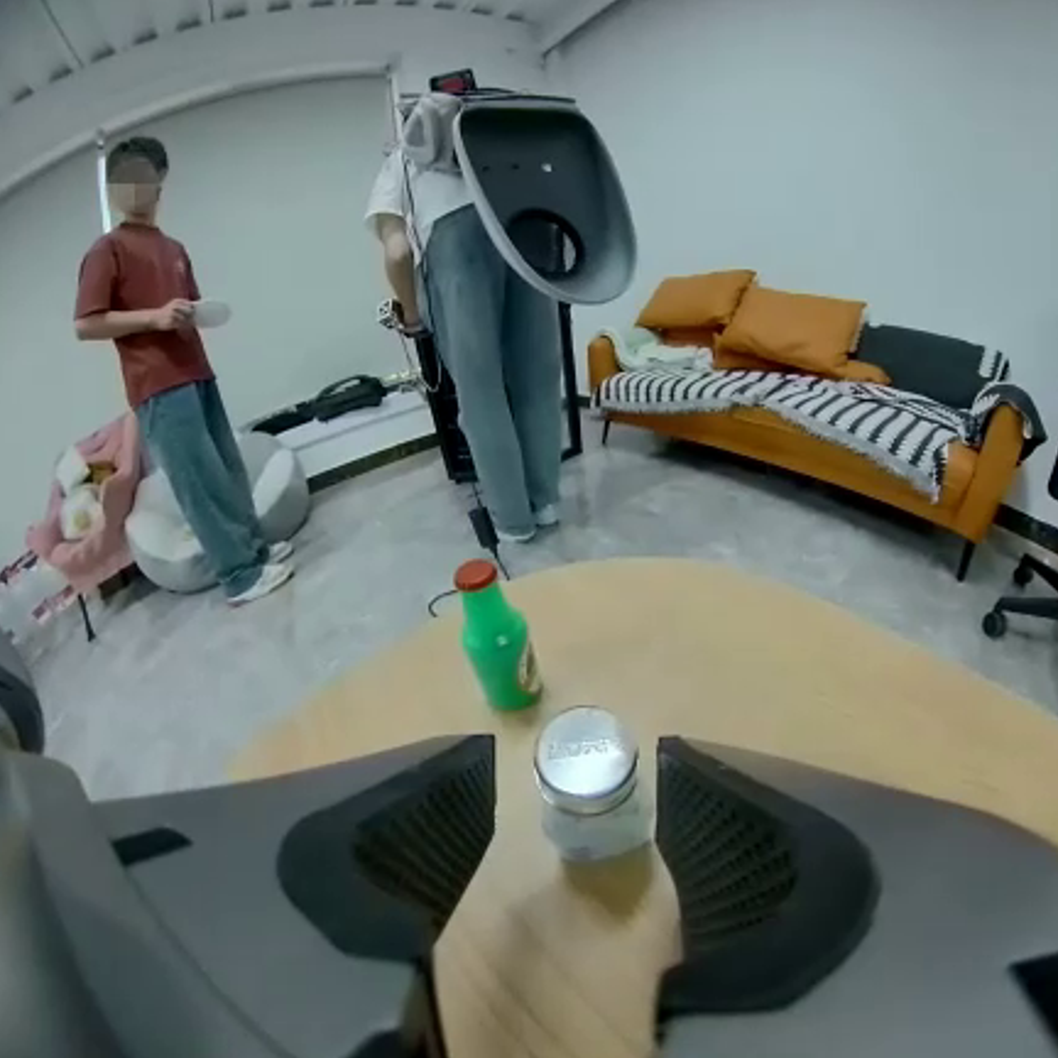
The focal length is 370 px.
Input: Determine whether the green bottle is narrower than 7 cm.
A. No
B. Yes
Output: B
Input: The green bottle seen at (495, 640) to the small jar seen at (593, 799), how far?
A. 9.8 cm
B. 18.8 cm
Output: A
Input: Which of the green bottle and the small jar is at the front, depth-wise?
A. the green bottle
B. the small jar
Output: B
